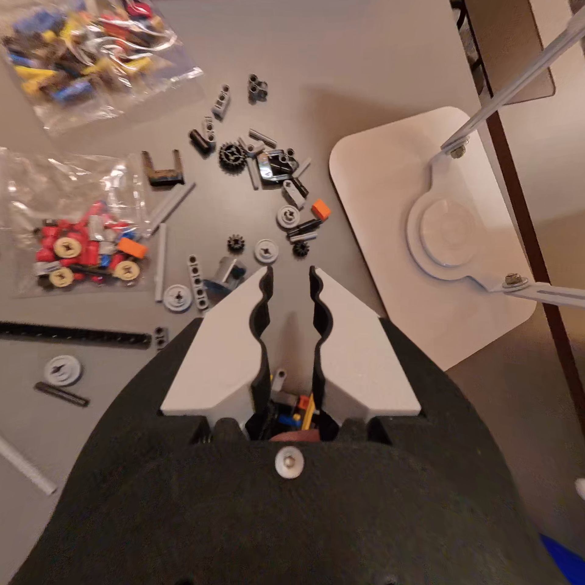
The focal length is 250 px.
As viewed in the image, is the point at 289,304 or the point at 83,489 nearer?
the point at 83,489

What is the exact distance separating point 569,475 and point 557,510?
3.6cm

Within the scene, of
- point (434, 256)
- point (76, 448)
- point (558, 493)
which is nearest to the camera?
point (76, 448)

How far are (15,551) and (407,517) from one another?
0.250m

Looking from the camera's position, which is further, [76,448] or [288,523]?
[76,448]

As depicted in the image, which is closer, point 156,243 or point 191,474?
point 191,474

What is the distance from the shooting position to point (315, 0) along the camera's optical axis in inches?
8.53

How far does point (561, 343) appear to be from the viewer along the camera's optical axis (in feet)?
0.865

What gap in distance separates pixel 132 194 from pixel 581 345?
1.504ft

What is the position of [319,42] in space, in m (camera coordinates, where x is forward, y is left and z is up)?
(0.216, -0.023, 0.220)

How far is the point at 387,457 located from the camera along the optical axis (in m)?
0.050

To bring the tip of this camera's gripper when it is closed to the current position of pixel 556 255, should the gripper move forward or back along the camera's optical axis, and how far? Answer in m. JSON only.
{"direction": "forward", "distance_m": 0.116}

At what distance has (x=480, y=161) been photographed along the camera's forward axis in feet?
0.801

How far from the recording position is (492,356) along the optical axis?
0.242 m

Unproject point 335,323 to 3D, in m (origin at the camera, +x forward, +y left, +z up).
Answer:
(0.091, -0.016, -0.011)

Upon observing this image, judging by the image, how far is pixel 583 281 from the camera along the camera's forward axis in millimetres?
276

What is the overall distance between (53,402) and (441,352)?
0.299 meters

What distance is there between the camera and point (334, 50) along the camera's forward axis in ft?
0.719

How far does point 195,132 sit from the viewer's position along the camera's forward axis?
0.592ft

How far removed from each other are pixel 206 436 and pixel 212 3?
0.301 meters

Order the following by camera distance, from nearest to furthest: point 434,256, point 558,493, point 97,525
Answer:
point 97,525
point 434,256
point 558,493

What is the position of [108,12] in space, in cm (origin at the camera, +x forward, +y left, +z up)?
(17.1, 12.9, 19.5)

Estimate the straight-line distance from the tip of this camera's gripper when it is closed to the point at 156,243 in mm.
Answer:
105

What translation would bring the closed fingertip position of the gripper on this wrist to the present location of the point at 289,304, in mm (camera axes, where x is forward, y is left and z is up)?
(47, 3, -24)

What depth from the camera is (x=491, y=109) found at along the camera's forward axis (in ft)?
0.544

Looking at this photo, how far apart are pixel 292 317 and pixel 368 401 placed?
136 millimetres

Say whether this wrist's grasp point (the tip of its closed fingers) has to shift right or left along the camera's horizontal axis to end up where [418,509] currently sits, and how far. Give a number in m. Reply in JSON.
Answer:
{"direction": "right", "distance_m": 0.022}
